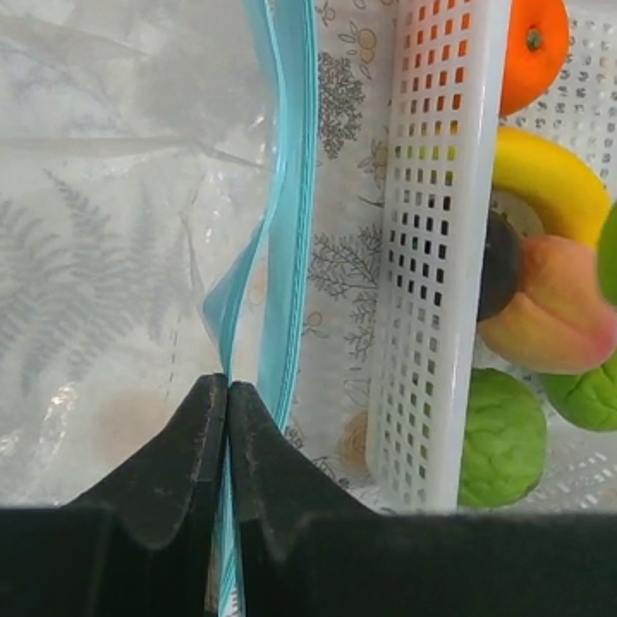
To measure how far the yellow banana at (538, 169) is from the gripper, holding the tape's zero end at the gripper, which way would the tape run as seen from the camera, left or right?
Answer:
Right
If objects were handed over in order from the top of the image to the bottom, which of the round orange at (538, 47) or the yellow banana at (538, 169) would be handed over first?
Answer:
The round orange
